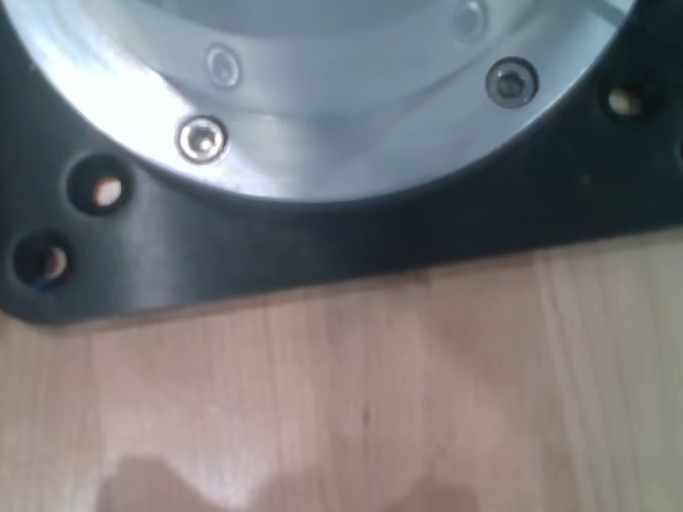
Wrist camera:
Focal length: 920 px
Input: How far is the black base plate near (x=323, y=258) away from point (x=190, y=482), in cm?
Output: 4.8 cm
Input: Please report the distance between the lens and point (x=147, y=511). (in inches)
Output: 6.6 in
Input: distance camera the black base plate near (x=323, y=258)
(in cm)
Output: 16.7 cm
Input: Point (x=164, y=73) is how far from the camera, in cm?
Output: 14.1 cm
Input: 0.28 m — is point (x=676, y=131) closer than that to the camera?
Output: yep
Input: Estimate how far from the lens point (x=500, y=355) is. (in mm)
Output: 168 mm
